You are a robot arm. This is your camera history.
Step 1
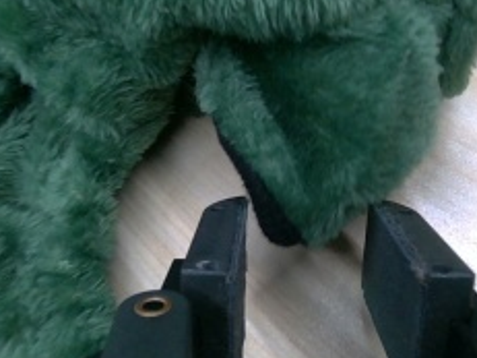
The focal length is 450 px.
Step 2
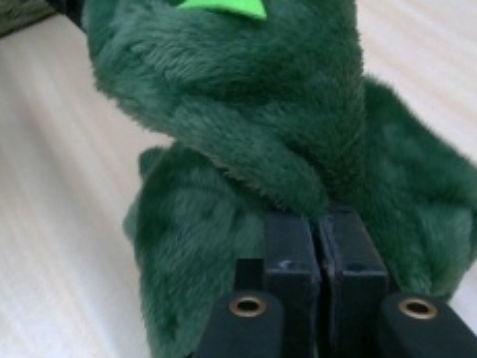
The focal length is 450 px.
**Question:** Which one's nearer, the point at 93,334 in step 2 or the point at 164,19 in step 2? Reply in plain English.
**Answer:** Looking at the point at 93,334 in step 2 and the point at 164,19 in step 2, the camera sits closer to the point at 164,19 in step 2.

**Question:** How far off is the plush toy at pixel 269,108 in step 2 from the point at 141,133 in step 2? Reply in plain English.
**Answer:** The plush toy at pixel 269,108 in step 2 lies at a distance from the point at 141,133 in step 2 of about 0.174 m.

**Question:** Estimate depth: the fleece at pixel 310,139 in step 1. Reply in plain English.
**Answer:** The z-distance from the camera to the fleece at pixel 310,139 in step 1 is 0.097 m.

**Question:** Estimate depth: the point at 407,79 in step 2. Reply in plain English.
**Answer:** The point at 407,79 in step 2 appears at a camera distance of 0.252 m.

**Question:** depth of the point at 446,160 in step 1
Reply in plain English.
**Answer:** The camera sees the point at 446,160 in step 1 at a depth of 0.121 m.

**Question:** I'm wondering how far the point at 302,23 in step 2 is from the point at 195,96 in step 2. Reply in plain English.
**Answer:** Between the point at 195,96 in step 2 and the point at 302,23 in step 2, the distance is 0.025 m.

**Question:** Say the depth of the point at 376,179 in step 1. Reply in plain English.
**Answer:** The z-distance from the camera to the point at 376,179 in step 1 is 0.092 m.

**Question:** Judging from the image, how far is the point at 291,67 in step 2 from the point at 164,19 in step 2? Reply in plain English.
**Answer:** The distance of the point at 291,67 in step 2 from the point at 164,19 in step 2 is about 0.030 m.

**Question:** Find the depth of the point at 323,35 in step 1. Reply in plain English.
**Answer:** The estimated depth of the point at 323,35 in step 1 from the camera is 0.091 m.

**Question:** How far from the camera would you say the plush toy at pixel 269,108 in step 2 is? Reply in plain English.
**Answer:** The plush toy at pixel 269,108 in step 2 lies at roughly 0.091 m from the camera.

